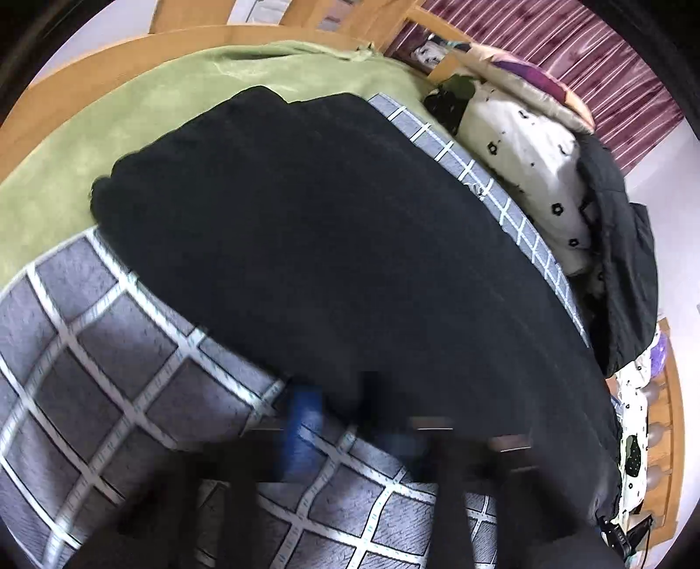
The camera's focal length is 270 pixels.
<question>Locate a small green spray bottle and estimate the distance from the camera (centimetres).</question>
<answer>not found</answer>
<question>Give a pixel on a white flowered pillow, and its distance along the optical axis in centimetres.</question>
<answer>x=525, y=166, 35.4 centimetres</answer>
